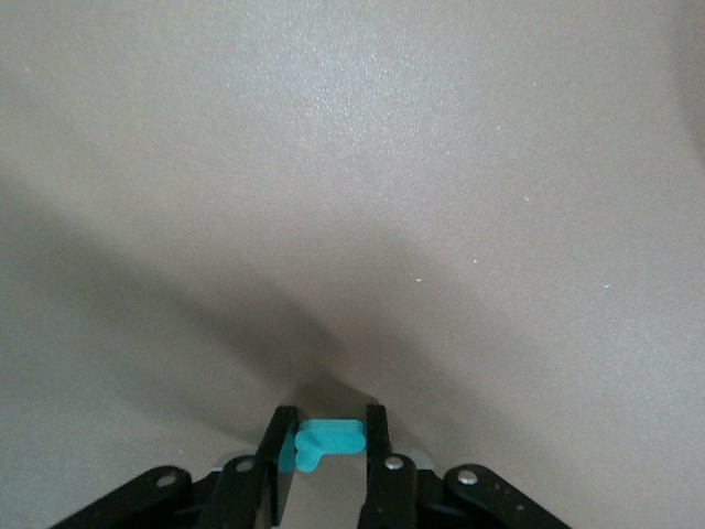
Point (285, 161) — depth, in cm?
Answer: It's 14.0 centimetres away.
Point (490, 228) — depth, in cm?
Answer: It's 14.8 centimetres away.
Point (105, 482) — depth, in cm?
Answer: It's 15.6 centimetres away.
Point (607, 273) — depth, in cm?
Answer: It's 15.3 centimetres away.
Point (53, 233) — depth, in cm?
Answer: It's 14.0 centimetres away.
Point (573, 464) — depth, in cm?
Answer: It's 16.5 centimetres away.
